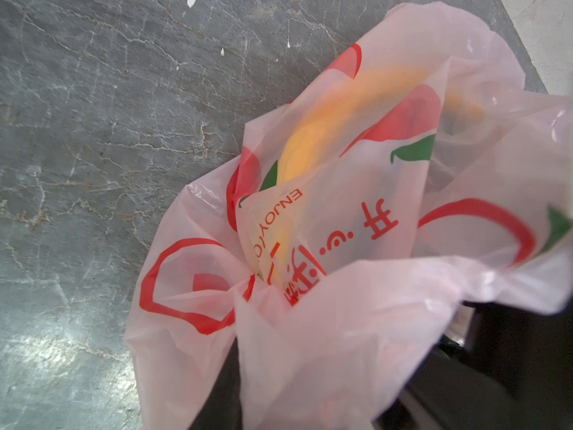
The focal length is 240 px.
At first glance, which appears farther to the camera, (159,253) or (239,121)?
(239,121)

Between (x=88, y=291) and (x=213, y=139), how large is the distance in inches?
4.16

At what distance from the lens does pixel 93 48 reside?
11.9 centimetres

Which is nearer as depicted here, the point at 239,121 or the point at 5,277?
the point at 5,277

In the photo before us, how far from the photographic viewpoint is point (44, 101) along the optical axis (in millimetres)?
109

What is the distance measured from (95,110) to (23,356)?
119 mm

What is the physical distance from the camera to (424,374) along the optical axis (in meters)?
0.071

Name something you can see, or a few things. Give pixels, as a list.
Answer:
- yellow banana (307, 149)

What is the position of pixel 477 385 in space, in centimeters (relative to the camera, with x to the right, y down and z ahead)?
(4.8, 4.0, 6.7)

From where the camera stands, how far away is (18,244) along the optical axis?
10.6 centimetres

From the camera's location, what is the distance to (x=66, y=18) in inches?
4.44

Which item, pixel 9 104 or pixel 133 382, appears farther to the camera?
pixel 133 382

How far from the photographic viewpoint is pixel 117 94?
12.5 cm

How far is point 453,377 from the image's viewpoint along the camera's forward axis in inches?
2.73

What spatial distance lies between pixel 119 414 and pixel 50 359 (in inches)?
1.77

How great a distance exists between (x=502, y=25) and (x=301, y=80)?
346 mm

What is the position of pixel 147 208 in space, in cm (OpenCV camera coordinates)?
(-8.1, -0.4, 13.3)

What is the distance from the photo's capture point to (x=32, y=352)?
109 mm
